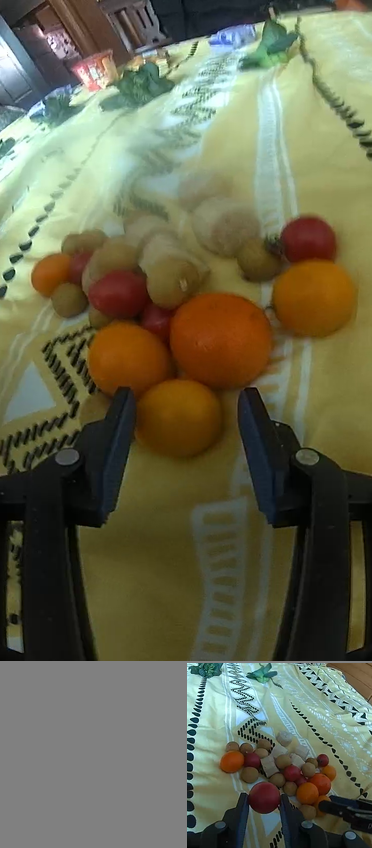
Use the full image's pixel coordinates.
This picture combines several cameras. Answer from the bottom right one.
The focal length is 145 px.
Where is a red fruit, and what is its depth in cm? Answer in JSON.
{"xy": [264, 796], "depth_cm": 10.5}
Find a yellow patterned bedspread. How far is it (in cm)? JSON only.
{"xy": [195, 769], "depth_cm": 18.8}
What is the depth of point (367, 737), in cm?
45.6
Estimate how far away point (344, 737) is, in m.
0.427
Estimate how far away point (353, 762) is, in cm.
33.8
